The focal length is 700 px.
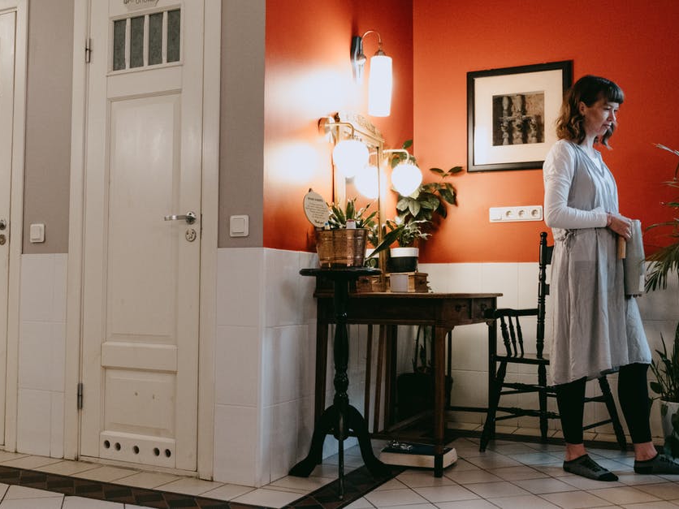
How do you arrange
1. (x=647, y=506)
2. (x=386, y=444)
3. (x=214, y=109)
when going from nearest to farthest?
(x=647, y=506) → (x=214, y=109) → (x=386, y=444)

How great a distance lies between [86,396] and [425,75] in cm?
289

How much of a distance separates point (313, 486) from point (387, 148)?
2.22 metres

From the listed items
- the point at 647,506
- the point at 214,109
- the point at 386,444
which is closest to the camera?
the point at 647,506

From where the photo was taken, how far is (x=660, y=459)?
307cm

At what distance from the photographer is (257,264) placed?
295cm

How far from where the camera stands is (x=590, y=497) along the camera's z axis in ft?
9.00

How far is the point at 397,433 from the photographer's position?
12.1ft

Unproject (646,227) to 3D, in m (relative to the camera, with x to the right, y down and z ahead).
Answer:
(1.75, -0.15, 4.01)

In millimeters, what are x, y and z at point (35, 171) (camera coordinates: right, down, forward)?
(-1523, -415, 3521)

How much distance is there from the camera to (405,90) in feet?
15.1

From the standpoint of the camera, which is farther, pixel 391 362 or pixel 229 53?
pixel 391 362

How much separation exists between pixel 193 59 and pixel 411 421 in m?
2.18

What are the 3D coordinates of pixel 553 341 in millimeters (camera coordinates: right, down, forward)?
(919, 373, 3013)

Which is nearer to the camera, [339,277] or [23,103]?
[339,277]

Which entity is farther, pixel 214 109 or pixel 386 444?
pixel 386 444

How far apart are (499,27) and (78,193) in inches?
109

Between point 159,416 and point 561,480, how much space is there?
1771 millimetres

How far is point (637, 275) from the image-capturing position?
2966mm

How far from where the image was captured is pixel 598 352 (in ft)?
9.47

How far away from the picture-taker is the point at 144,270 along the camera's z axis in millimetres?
3192

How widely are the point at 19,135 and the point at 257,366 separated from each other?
1799mm

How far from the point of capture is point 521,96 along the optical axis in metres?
4.36
